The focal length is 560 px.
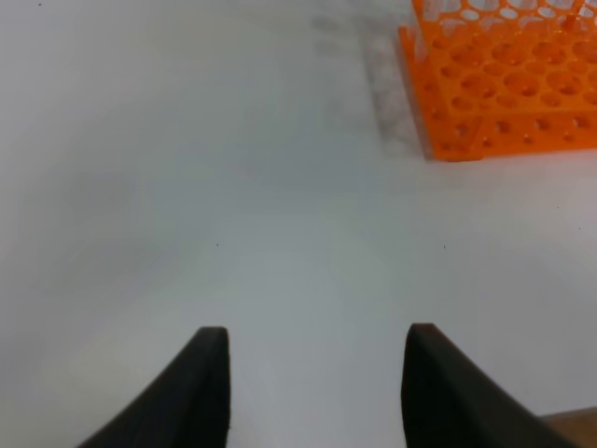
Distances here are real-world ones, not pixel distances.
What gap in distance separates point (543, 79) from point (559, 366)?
45.0 cm

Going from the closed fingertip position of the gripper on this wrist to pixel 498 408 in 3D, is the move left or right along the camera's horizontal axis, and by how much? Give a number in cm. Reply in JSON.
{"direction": "right", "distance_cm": 3.3}

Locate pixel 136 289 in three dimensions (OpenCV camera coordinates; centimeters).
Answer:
(-11.9, 4.5, 40.5)

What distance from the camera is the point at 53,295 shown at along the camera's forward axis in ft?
1.31

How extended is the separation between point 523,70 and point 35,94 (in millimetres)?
429

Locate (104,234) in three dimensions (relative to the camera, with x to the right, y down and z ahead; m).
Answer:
(-0.150, 0.006, 0.429)

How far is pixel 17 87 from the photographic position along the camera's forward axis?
0.51 meters

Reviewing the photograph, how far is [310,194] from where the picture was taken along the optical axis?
1.513 feet

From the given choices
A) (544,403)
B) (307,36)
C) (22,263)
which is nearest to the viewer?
(544,403)

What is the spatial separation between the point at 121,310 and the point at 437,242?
0.24 metres

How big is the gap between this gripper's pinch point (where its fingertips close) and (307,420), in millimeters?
255

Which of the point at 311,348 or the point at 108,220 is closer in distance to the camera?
the point at 311,348

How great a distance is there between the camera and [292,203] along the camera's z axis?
1.492ft

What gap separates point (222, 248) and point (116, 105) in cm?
17.8

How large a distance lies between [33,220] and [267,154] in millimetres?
189

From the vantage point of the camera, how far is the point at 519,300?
0.42 metres

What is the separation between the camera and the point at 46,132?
48.2 centimetres

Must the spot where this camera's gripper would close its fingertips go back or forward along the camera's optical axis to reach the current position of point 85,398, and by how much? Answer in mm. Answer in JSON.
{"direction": "back", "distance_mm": 31}

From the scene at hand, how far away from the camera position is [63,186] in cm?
45.2

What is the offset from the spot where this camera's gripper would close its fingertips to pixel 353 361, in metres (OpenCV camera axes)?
(0.030, 0.062, 0.261)

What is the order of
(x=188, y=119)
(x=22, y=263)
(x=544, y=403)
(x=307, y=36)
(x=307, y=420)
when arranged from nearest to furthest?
1. (x=544, y=403)
2. (x=307, y=420)
3. (x=22, y=263)
4. (x=188, y=119)
5. (x=307, y=36)

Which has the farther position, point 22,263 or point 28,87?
point 28,87

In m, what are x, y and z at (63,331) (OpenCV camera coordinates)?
(-0.161, 0.071, 0.384)

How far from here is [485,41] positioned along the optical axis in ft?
1.72

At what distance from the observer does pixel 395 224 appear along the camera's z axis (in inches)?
17.70

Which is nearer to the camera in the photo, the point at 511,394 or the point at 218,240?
the point at 511,394
